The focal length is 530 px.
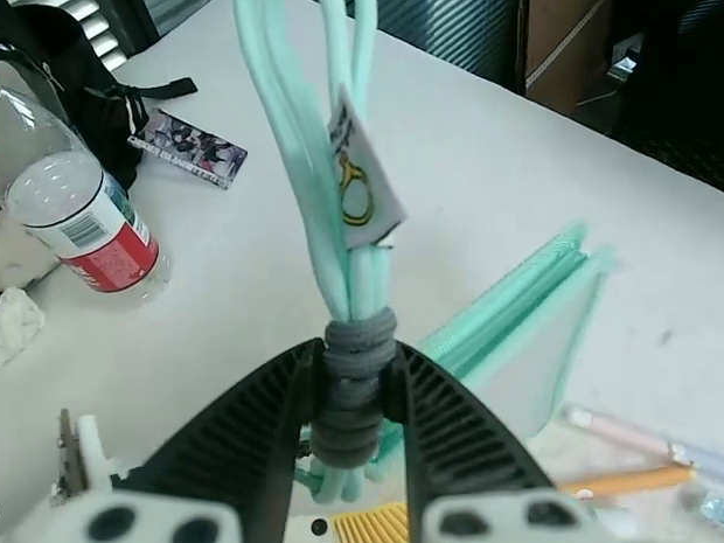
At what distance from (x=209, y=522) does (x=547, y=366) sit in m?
0.349

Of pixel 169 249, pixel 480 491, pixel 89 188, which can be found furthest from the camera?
pixel 169 249

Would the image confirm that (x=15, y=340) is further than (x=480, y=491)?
Yes

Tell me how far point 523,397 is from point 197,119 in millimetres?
412

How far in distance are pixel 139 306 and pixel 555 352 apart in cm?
33.3

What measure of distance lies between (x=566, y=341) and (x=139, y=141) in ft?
1.355

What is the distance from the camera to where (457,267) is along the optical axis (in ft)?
1.412

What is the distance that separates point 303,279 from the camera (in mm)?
438

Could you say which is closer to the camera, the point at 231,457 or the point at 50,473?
the point at 231,457

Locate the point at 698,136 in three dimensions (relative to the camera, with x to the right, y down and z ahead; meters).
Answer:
(0.377, -0.152, 0.585)

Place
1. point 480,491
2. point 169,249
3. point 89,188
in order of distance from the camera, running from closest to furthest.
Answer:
point 480,491 < point 89,188 < point 169,249

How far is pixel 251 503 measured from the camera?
81mm

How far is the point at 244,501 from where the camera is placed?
0.081m

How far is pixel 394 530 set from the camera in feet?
1.113

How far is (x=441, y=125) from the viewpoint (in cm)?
50.9

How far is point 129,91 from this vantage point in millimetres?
504

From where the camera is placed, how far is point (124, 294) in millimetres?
427

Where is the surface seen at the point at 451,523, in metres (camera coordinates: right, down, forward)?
(0.013, 0.036, 0.076)

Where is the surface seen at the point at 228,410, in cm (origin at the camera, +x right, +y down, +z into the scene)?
(-2.6, 2.7, 10.5)

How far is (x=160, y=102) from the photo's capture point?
56.0 centimetres

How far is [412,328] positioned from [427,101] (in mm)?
248

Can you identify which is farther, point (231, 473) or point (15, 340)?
point (15, 340)

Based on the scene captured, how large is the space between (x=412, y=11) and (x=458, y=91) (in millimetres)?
439
